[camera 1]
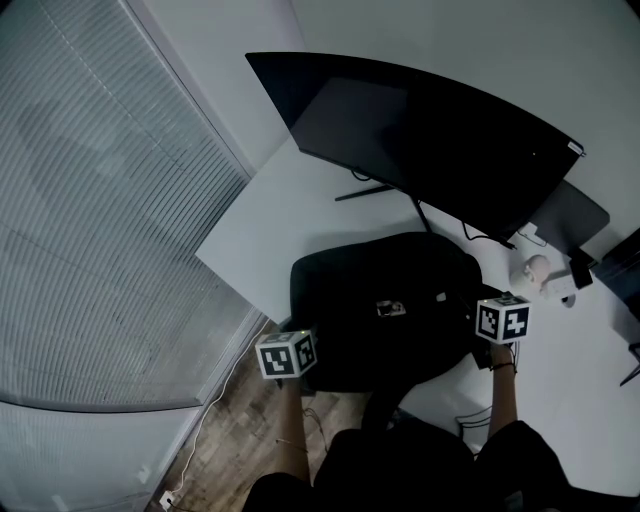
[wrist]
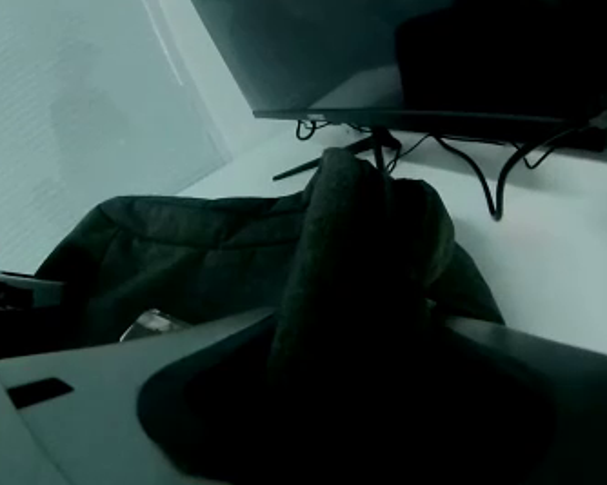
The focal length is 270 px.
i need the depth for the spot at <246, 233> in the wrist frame around 25.0cm
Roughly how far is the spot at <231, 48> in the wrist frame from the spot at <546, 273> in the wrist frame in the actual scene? around 53.6cm
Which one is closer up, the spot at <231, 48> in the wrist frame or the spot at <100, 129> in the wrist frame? the spot at <231, 48> in the wrist frame
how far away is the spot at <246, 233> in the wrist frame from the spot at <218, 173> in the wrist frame around 54.8cm
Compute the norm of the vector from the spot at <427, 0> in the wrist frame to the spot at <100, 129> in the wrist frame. around 83.6cm
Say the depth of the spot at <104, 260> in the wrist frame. around 25.1cm
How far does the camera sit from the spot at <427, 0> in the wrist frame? around 10.1cm
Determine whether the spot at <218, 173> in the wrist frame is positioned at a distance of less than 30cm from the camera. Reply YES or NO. NO
